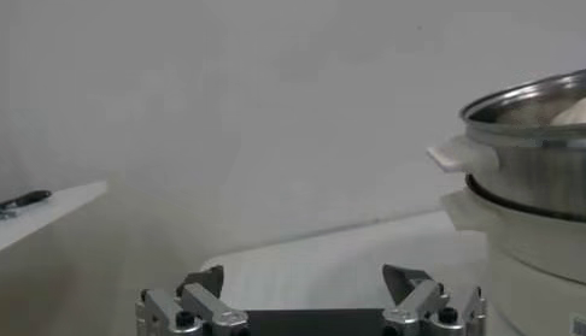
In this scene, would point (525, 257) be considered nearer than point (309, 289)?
Yes

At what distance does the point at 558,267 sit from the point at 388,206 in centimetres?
43.3

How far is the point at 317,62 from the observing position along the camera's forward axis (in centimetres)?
69.4

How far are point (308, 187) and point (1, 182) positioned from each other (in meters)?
0.628

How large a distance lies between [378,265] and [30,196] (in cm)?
55.3

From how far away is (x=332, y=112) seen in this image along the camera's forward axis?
0.712m

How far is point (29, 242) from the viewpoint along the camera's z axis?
32.39 inches

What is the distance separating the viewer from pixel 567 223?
0.291 metres

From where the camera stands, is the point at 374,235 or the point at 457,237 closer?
the point at 457,237

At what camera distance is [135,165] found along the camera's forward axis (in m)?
0.763

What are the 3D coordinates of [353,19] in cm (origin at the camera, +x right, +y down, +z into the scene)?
(10.1, -24.6, 67.4)

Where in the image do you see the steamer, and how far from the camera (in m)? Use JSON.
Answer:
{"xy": [569, 164], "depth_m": 0.285}

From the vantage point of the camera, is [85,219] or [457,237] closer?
[457,237]

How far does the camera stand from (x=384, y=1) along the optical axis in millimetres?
665

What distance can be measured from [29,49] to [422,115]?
725mm

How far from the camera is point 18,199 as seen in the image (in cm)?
60.8

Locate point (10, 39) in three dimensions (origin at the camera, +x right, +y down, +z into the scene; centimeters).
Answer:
(-52.3, -23.8, 72.0)

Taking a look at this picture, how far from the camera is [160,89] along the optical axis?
724mm
